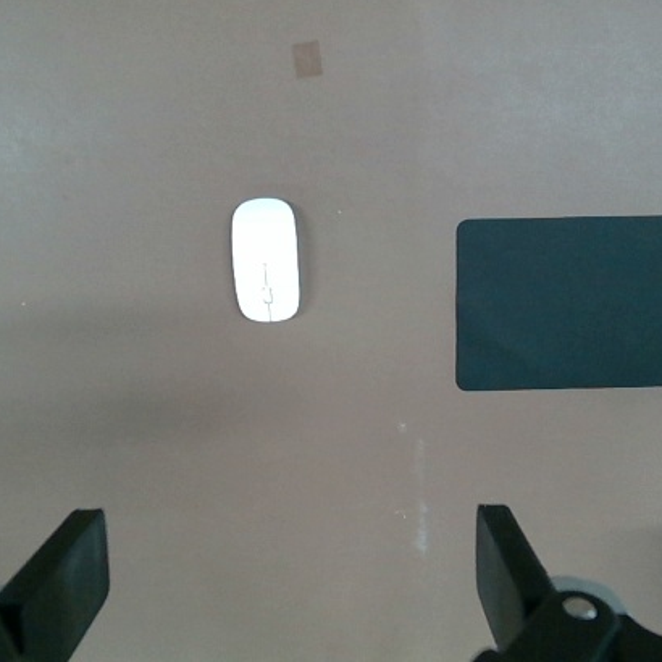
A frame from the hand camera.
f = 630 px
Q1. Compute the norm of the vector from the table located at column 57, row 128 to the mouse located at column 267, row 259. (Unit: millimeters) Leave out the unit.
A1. 224

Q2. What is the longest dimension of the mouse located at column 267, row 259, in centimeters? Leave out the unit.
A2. 11.1

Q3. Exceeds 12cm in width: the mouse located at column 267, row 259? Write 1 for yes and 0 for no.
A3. 0

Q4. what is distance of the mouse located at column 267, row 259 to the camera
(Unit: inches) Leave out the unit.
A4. 22.2

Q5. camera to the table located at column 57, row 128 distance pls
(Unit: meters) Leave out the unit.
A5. 0.563

